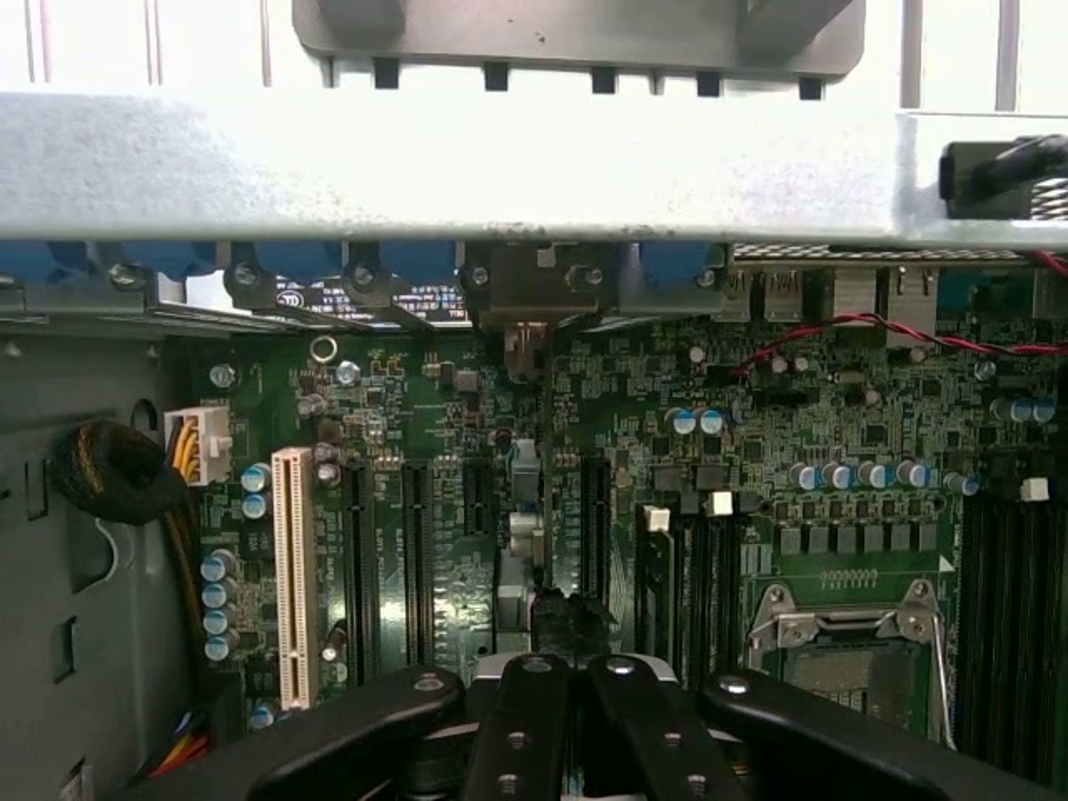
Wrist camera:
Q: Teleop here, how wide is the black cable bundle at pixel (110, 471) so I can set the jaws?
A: Approximately 31 mm
